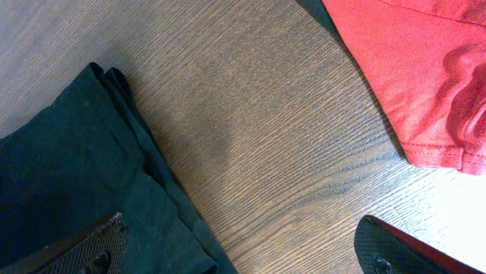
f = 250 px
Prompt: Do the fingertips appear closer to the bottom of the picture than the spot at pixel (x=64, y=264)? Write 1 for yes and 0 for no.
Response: 0.

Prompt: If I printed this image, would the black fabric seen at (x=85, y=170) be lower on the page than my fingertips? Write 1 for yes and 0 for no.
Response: 0.

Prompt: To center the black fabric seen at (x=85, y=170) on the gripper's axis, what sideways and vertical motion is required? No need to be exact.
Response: Left: 17 centimeters, down: 7 centimeters.

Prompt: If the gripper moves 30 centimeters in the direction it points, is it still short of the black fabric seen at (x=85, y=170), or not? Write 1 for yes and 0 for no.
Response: 0

